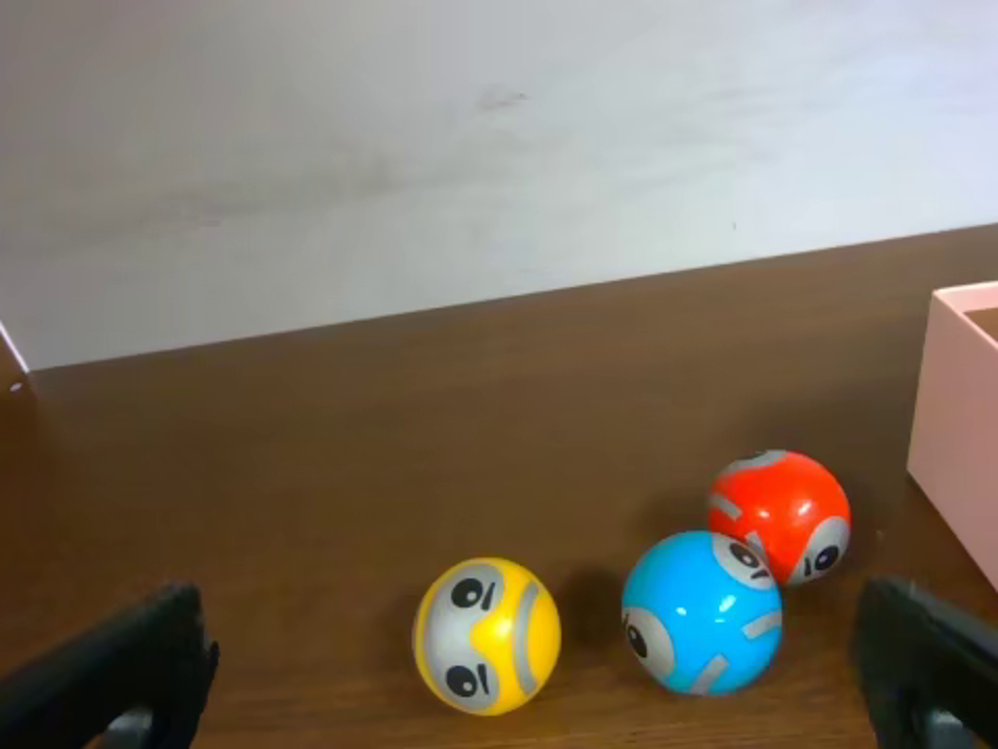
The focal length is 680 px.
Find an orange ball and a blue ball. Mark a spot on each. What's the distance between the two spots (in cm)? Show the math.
Orange ball: pixel (778, 506), depth ≈ 27.2 cm
Blue ball: pixel (699, 612), depth ≈ 23.3 cm
Difference in the image plane ≈ 5.0 cm
Depth difference = 27.2 - 23.3 = 3.9 cm
Straight-line distance = √(difference in the image plane² + depth difference²) = √(5.0² + 3.9²) = 6.3 cm
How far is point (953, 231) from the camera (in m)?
0.594
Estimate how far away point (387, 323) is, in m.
0.630
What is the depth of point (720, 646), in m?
0.234
